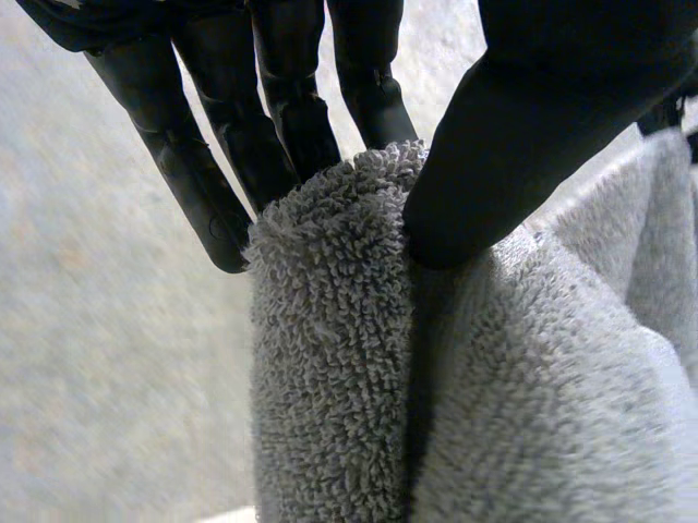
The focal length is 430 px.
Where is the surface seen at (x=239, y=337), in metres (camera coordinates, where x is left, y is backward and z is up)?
(0.174, -0.673, -0.114)

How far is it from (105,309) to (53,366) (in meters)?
0.095

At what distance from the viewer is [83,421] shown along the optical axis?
0.576m

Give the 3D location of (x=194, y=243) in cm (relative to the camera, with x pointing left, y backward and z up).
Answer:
(23.8, -65.5, 3.3)

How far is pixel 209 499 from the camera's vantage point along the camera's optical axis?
0.630m

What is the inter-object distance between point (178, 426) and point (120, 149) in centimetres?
41.5

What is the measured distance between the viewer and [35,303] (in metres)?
0.566

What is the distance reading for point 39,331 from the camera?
22.25 inches

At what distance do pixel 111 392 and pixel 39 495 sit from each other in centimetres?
14.4

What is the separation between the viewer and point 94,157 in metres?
0.609

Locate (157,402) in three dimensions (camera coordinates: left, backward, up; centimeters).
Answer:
(27.8, -61.6, -19.9)

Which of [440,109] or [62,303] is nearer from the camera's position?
[62,303]

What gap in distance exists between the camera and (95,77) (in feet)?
2.023

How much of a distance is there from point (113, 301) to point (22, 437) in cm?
20.0

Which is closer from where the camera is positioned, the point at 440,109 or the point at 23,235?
the point at 23,235

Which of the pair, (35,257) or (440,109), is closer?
(35,257)

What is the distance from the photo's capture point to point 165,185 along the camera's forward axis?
25.34 inches

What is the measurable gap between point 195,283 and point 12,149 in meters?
0.298

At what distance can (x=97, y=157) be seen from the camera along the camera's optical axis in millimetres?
611

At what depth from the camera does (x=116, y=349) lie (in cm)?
60.0

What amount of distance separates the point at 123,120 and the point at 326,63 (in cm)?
34.4
